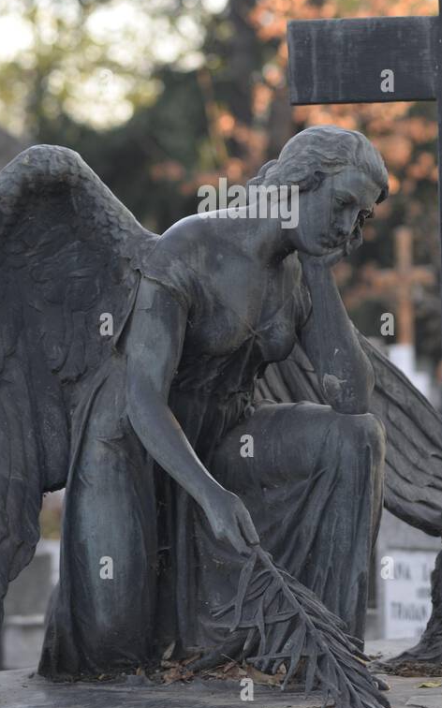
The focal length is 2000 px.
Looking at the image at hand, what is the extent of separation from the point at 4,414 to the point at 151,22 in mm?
21420

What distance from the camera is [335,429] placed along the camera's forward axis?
5.50 meters

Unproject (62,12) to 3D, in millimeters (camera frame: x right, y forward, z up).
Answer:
(-2009, 25132, 4313)

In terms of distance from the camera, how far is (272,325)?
5.49 meters

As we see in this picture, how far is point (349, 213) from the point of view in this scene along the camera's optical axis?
17.3ft

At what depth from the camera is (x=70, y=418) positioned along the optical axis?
18.4 feet

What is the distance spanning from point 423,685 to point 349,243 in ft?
3.99

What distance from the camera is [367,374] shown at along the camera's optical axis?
18.2 feet

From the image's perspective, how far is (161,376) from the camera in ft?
17.3

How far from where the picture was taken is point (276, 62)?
21.3 meters

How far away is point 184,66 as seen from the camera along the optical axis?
23221 mm

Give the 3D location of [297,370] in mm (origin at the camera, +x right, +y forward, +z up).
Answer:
(232, 6091, -50)

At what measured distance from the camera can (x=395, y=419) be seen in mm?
6251

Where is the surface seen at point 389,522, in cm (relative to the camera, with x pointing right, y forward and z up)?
(87, 1043, -87)

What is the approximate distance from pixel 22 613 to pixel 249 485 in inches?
234

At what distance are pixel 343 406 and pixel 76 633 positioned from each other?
0.97 metres

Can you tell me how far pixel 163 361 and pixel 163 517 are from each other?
55 centimetres

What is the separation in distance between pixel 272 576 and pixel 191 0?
60.9 feet
